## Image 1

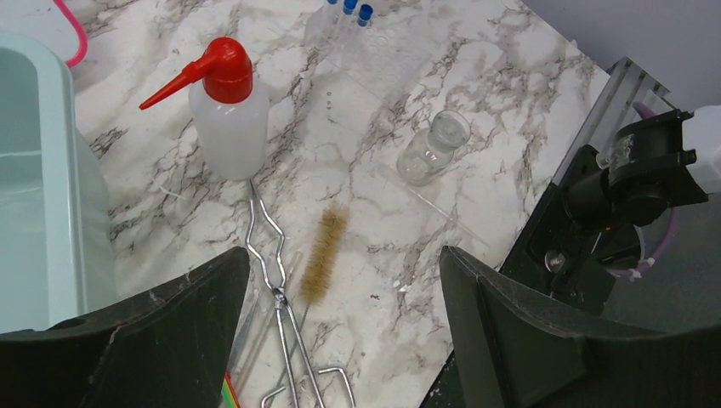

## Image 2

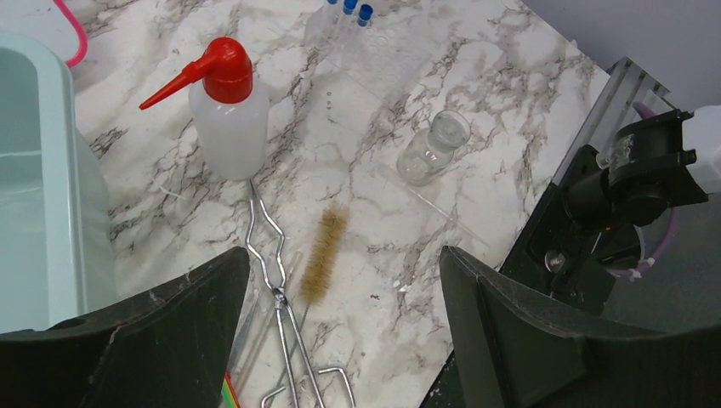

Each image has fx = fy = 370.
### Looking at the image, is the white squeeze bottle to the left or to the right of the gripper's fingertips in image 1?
Left.

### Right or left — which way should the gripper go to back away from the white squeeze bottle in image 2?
Right.

